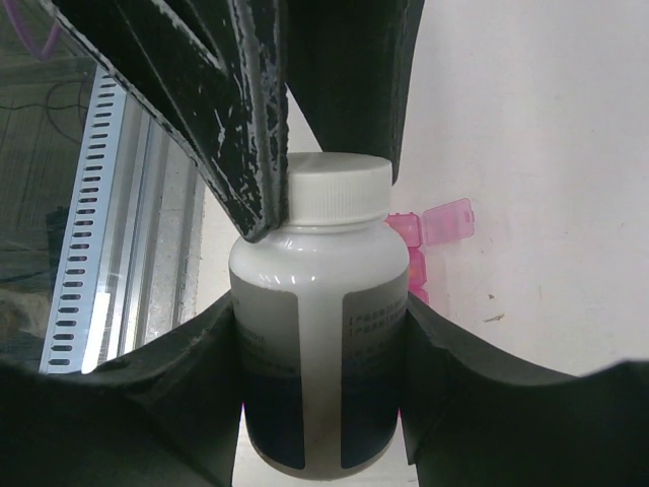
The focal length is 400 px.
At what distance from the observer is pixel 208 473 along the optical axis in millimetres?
91

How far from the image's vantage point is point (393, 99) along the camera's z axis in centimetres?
10.2

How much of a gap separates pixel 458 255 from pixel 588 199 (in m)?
0.113

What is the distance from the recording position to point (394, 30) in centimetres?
9.4

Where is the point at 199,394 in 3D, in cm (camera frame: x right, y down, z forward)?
(-2.7, 3.2, 8.4)

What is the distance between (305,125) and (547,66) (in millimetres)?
219

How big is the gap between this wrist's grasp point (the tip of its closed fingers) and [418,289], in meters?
0.149

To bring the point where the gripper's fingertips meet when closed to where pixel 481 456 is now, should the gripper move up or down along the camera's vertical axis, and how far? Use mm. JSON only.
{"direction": "down", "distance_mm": 18}

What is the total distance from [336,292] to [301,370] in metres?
0.023

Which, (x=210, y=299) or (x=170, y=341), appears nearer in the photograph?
(x=170, y=341)

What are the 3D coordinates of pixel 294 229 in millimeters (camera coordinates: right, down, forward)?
(-7, -4, 94)

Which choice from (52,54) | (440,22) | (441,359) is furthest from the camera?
(52,54)

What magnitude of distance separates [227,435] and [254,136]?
8.0 centimetres

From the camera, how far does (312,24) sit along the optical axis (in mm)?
100

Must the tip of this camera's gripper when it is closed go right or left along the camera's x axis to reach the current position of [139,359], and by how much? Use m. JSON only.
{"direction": "left", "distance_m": 0.036}

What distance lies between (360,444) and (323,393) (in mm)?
22

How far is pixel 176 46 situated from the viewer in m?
0.084

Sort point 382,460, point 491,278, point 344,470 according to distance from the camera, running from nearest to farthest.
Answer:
point 344,470
point 382,460
point 491,278

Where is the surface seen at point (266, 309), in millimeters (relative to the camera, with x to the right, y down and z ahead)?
(-14, 15, 95)

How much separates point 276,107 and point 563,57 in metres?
0.370

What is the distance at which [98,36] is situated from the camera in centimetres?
8.6

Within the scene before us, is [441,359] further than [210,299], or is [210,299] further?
[210,299]

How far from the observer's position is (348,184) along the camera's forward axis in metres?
0.091

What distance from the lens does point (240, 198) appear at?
92mm

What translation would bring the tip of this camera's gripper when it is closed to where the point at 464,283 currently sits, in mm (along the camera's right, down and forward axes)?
(107, 11, 152)

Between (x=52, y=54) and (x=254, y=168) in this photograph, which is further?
(x=52, y=54)

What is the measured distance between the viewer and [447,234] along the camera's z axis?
308 millimetres
